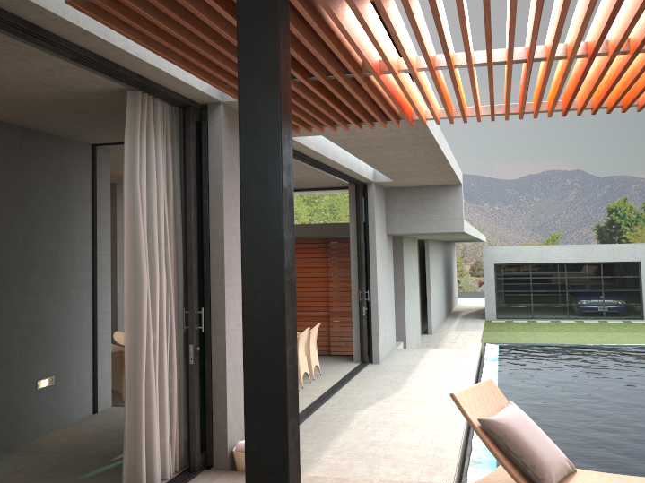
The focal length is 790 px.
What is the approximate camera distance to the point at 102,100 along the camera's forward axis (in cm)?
621

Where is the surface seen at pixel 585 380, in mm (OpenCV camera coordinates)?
(3969, 2093, 12492)

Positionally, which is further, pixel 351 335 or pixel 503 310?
pixel 503 310

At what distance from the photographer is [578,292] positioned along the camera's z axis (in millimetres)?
30335

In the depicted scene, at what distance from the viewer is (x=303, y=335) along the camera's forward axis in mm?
11954

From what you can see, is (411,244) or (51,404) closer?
(51,404)

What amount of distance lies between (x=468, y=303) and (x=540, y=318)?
9790 millimetres

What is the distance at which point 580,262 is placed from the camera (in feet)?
99.0

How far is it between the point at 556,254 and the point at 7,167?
26036mm

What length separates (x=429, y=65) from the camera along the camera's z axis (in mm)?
4571

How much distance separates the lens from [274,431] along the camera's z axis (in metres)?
2.15

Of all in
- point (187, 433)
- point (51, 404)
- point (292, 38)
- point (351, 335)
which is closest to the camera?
point (292, 38)

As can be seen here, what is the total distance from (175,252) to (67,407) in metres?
2.74

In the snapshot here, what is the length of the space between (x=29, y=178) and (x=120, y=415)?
109 inches

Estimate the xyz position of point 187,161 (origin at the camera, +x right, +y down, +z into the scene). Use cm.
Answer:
(-109, -64, 630)

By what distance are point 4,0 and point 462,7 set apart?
7.11 feet

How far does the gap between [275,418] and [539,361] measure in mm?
13135

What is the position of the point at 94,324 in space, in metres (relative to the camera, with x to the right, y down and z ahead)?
(-2.49, 0.91, 8.59)

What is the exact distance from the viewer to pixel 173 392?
20.4ft

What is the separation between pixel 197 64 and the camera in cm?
432

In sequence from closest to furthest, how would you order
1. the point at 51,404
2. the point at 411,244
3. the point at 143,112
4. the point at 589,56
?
the point at 589,56 < the point at 143,112 < the point at 51,404 < the point at 411,244

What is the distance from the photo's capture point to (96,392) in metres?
8.61

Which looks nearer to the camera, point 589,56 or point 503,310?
point 589,56
